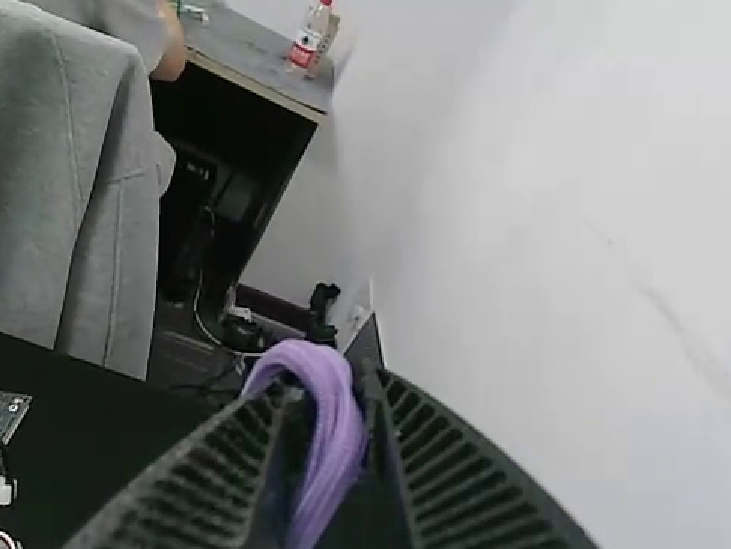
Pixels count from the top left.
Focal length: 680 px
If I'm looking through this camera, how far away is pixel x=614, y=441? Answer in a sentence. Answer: It's 817 mm away.
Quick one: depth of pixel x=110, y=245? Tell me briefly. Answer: Maybe 690 mm.
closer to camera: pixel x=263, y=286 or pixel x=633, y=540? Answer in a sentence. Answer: That would be pixel x=633, y=540.
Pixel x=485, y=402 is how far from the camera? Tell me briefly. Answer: Roughly 1151 mm.
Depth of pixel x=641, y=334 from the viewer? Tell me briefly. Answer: 838 mm from the camera.
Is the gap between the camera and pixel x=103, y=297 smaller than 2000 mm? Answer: Yes
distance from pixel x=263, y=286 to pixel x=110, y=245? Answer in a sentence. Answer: That's roughly 1743 mm.
